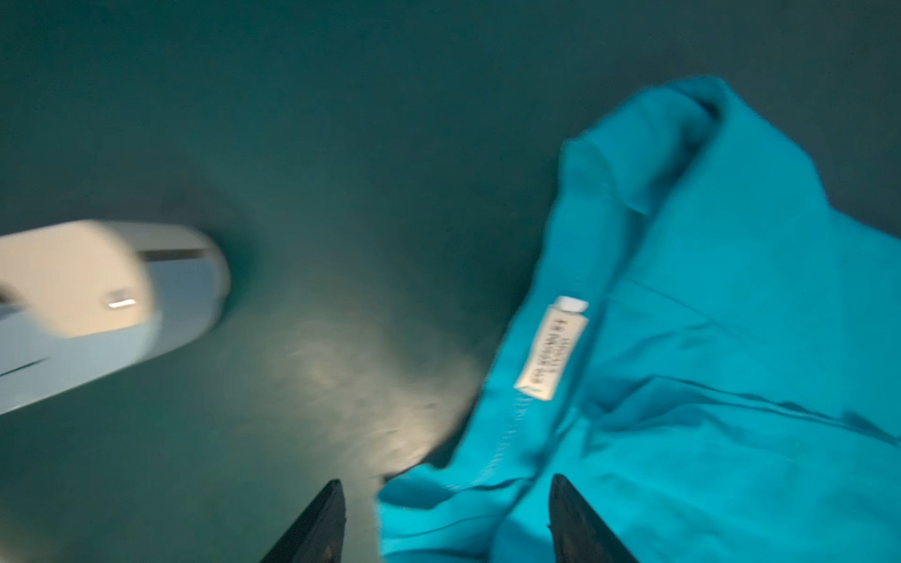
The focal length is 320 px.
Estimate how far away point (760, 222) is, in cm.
11.5
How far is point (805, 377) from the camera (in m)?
0.128
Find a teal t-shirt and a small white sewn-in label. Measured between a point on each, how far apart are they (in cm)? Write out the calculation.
Teal t-shirt: at (718, 423), depth ≈ 12.9 cm
Small white sewn-in label: at (561, 327), depth ≈ 13.6 cm
Difference in the image plane ≈ 7.2 cm
Depth difference = 13.6 − 12.9 = 0.7 cm
Distance = √(difference in the image plane² + depth difference²) = √(7.2² + 0.7²) = 7.2 cm
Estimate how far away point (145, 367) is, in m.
0.150
